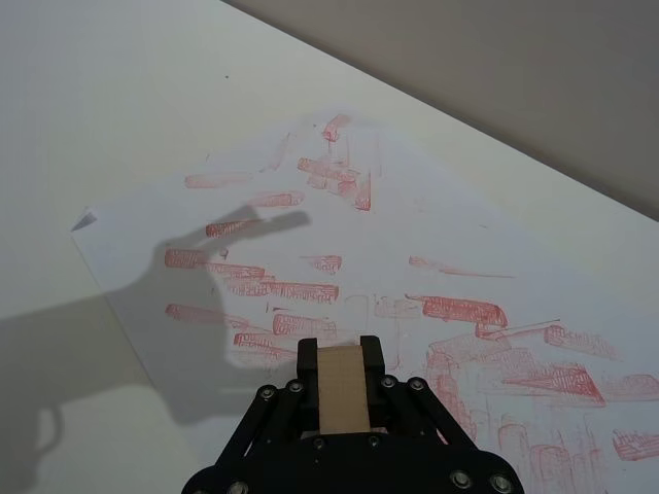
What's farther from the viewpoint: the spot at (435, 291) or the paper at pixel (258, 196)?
Comparing how far the spot at (435, 291) and the paper at pixel (258, 196) are from the camera, the farther is the paper at pixel (258, 196).
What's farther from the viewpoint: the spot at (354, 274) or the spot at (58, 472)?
Comparing how far the spot at (354, 274) and the spot at (58, 472) are from the camera, the farther is the spot at (354, 274).
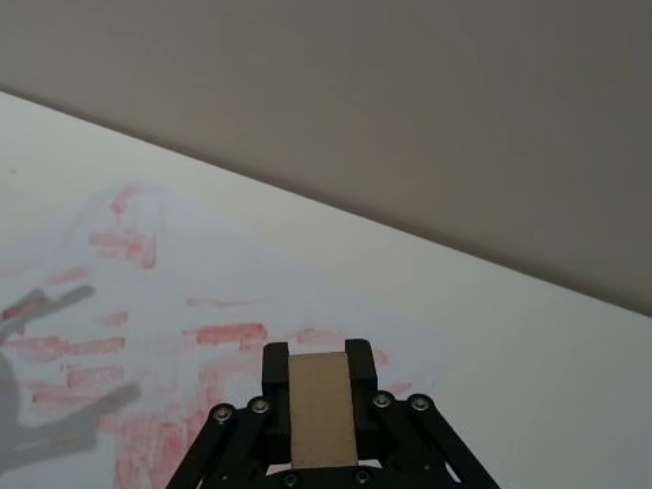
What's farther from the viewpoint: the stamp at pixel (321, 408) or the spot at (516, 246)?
Comparing how far the stamp at pixel (321, 408) and the spot at (516, 246) are from the camera, the farther is the spot at (516, 246).
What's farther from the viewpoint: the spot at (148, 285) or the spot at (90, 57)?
Comparing how far the spot at (148, 285) and the spot at (90, 57) are from the camera, the farther is the spot at (90, 57).
